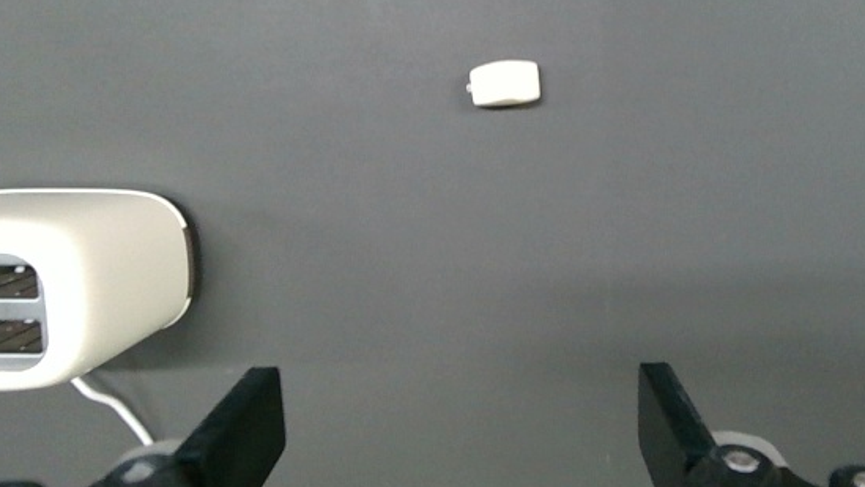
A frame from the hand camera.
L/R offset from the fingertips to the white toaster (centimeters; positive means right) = -30
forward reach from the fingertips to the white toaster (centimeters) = 28
